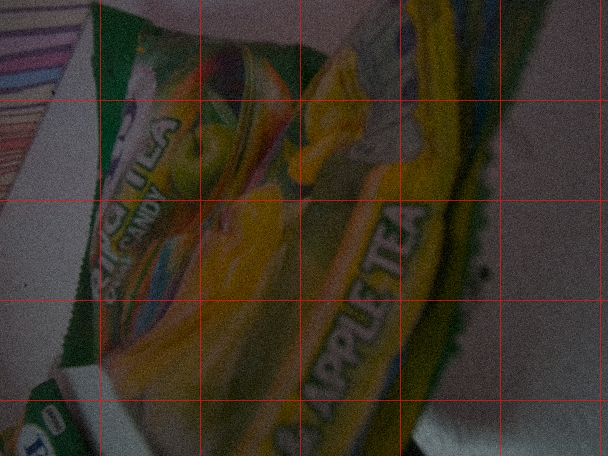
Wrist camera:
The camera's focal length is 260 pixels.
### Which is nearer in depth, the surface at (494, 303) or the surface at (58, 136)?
surface at (494, 303)

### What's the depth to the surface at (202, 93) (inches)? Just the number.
3

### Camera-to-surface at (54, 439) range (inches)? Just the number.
8

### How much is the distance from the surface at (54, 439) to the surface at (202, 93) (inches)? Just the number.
12

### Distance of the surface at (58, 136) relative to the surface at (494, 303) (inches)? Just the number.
10

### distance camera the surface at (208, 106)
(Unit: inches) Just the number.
3

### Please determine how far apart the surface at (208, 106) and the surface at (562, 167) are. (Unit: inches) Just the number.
4

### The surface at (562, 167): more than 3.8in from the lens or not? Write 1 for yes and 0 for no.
0

